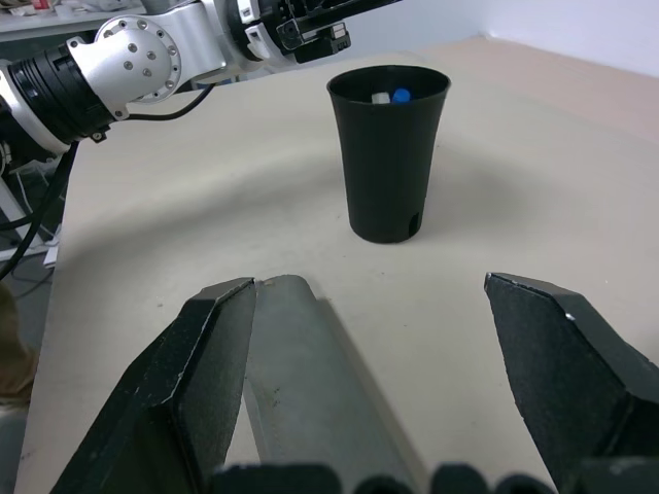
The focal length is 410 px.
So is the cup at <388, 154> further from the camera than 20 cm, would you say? Yes
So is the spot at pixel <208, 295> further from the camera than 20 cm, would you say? No
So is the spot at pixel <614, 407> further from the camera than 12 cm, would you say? No
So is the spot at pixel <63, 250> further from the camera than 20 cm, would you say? Yes
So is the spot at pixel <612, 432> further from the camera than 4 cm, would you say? Yes
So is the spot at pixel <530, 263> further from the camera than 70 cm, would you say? No
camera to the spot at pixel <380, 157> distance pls About 25.8 cm
